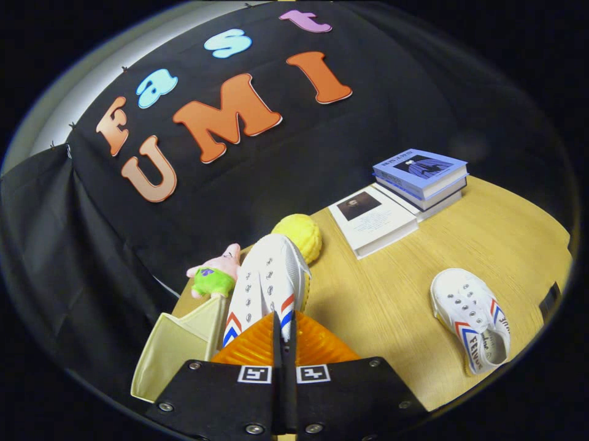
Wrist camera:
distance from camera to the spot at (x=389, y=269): 35 centimetres
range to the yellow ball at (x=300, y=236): 46 centimetres
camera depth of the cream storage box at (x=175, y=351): 24 centimetres
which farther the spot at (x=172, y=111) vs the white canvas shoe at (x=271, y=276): the spot at (x=172, y=111)
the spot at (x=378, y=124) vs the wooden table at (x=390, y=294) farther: the spot at (x=378, y=124)
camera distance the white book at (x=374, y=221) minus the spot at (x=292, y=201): -35 centimetres
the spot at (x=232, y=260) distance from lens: 57 centimetres
